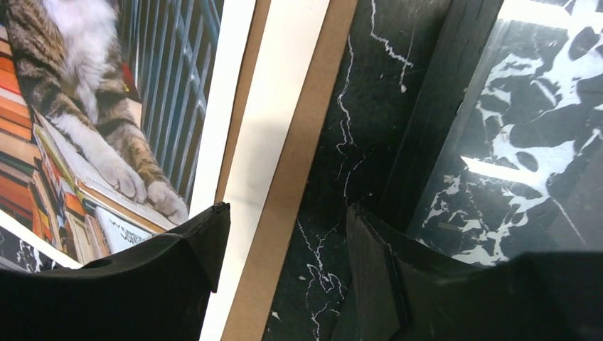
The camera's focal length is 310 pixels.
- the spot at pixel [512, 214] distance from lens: 5.1 inches.
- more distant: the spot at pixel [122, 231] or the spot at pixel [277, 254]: The spot at pixel [122, 231].
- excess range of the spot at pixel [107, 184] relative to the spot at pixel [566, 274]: 7.3 inches.
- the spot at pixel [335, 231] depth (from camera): 6.5 inches.
